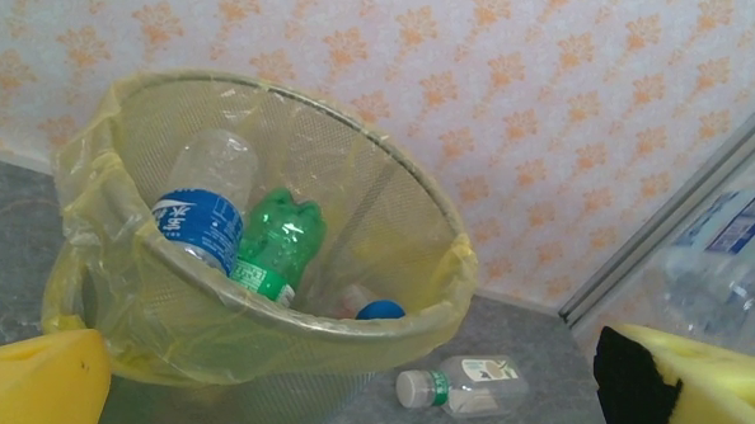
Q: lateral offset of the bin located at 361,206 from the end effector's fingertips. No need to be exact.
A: Right by 12 millimetres.
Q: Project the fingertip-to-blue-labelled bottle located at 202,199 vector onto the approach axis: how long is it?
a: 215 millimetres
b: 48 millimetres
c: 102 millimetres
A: a
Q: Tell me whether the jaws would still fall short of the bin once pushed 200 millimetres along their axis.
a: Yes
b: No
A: a
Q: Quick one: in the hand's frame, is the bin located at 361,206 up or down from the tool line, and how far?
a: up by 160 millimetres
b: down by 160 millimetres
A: b
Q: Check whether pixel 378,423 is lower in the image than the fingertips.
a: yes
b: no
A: a
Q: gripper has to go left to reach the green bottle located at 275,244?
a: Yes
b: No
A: a
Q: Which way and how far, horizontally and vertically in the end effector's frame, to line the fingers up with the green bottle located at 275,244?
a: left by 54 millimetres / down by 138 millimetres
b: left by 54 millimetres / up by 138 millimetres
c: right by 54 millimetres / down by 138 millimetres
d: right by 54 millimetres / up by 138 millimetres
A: a
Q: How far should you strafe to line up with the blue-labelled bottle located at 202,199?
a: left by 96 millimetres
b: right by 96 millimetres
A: a
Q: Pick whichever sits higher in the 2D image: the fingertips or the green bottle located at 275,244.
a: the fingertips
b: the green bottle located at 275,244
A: b
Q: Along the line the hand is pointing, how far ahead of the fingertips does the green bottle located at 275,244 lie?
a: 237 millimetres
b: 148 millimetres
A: a
